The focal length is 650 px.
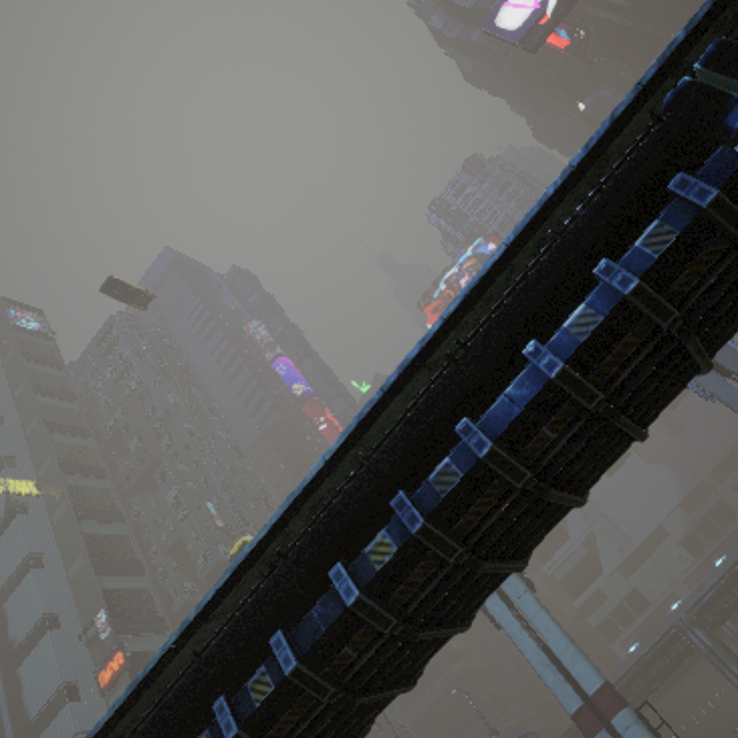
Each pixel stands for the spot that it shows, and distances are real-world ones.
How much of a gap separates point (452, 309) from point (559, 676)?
85.7 feet

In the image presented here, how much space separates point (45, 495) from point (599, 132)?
219ft

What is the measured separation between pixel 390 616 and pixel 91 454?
221 feet

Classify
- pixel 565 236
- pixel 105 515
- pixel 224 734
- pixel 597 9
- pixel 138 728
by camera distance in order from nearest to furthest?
1. pixel 565 236
2. pixel 224 734
3. pixel 138 728
4. pixel 105 515
5. pixel 597 9

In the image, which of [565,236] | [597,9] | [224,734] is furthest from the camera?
[597,9]

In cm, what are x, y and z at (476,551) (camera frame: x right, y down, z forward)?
(141, 236, 897)

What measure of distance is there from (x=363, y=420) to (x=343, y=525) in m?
1.47

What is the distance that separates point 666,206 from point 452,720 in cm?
8637

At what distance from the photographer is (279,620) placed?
9613mm

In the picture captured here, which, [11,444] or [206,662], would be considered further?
[11,444]

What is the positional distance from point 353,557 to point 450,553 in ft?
4.99

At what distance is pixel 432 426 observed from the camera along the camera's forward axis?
8780 millimetres

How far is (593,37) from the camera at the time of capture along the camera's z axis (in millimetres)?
75593

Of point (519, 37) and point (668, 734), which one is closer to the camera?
point (519, 37)

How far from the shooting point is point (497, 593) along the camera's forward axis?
105ft

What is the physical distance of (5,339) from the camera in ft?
250

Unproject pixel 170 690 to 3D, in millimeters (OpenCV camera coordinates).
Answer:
(-3011, 4751, 10212)

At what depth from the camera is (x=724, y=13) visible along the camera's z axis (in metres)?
7.72

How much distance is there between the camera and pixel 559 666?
2948cm

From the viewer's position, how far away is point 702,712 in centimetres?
8404

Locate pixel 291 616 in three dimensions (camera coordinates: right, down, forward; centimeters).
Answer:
(-114, 346, 966)

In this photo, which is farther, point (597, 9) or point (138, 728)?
point (597, 9)

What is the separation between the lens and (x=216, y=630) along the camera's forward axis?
9.97m
